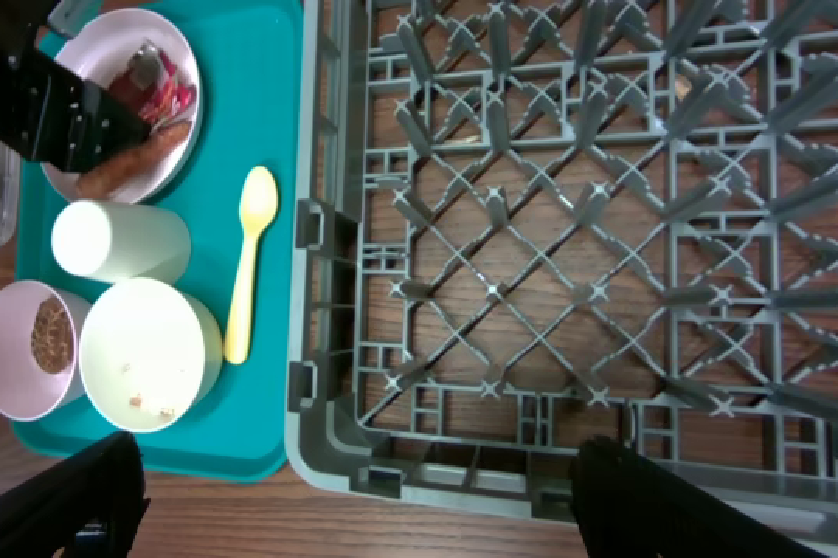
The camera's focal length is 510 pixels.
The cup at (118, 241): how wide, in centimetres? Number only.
5.8
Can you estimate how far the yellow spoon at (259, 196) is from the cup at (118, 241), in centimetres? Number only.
11.1
